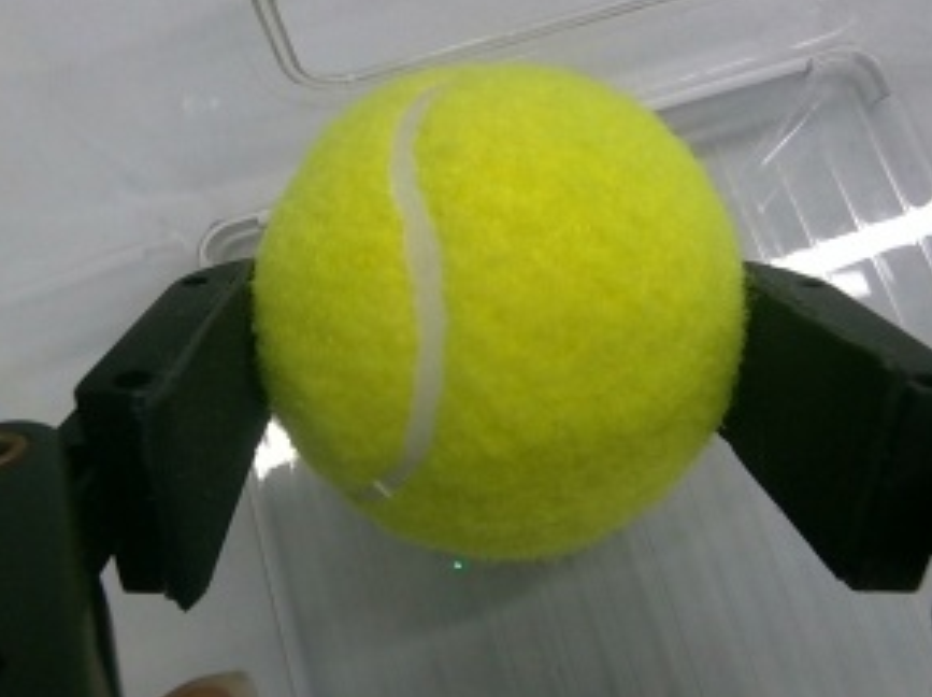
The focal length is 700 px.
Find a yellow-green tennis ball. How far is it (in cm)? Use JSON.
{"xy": [498, 279], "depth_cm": 7.9}
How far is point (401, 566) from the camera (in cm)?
13.2
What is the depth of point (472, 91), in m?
0.087
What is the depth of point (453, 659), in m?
0.128
